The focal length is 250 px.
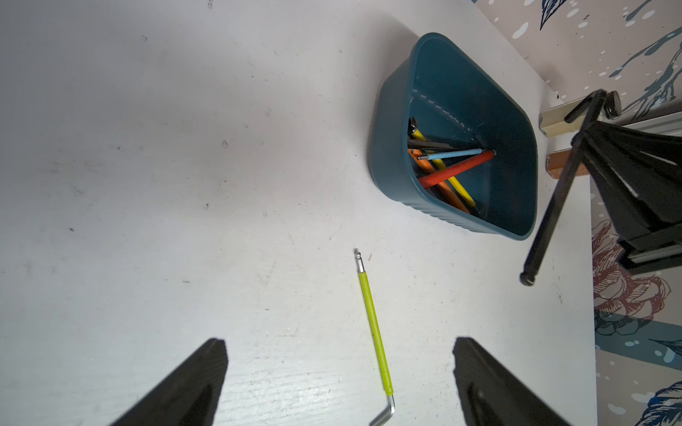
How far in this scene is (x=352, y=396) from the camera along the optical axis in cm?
24.3

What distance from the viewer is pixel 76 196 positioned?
15.2cm

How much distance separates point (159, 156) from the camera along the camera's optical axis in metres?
0.174

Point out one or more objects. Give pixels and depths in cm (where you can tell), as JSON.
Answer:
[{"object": "black hex key", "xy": [554, 198]}, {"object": "dark teal storage box", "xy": [386, 152], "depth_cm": 23.3}, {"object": "yellow-green hex key", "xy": [373, 327], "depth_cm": 25.6}]

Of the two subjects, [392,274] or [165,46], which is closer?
[165,46]

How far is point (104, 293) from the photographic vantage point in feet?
0.511

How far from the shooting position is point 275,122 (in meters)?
0.219

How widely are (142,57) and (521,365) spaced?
596 mm

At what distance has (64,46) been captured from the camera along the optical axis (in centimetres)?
15.2

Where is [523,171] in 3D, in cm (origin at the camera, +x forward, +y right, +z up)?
(34.5, 25.5, 5.5)

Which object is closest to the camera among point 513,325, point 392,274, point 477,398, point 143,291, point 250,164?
point 477,398

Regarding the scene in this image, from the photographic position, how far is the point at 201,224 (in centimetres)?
18.5

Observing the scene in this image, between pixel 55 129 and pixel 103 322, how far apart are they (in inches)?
4.49

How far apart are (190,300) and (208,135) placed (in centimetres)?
11.6

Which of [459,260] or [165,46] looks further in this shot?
[459,260]

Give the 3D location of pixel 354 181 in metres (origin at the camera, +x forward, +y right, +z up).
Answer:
(0.260, 0.014, 0.031)

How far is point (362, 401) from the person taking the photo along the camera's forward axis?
0.814 feet

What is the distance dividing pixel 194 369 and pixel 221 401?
0.475ft
